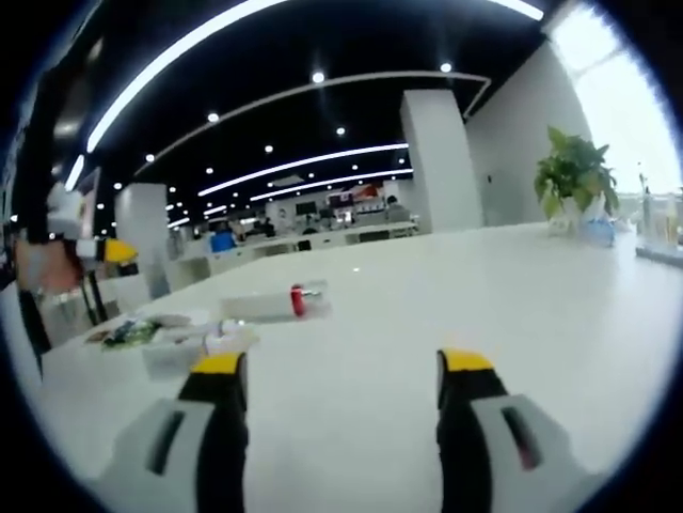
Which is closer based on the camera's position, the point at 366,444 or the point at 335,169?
the point at 366,444

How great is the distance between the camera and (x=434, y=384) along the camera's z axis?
0.127m

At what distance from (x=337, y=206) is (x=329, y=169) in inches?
34.60

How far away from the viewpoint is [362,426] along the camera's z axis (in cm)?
10.3

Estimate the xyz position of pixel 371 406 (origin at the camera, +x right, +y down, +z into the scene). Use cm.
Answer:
(1.9, 9.7, 11.9)

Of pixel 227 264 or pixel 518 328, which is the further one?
pixel 227 264

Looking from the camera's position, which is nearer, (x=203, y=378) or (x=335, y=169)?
(x=203, y=378)

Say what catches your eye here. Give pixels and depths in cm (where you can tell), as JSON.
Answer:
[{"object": "small clear container", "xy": [181, 348]}, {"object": "red-capped tube", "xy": [267, 306], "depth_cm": 28.7}, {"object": "packet", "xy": [128, 333]}]

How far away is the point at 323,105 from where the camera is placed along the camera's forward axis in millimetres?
2883

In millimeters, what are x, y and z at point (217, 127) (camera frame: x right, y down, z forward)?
(-2076, -2123, 2855)

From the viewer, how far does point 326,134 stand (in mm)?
3814

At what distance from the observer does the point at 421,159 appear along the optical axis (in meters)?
2.376

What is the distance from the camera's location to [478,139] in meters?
2.759

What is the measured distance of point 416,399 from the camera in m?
0.117

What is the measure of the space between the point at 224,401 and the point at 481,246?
664 millimetres

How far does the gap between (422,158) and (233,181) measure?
4.147 m

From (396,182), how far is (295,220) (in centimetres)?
243.7

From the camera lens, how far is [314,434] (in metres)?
0.100
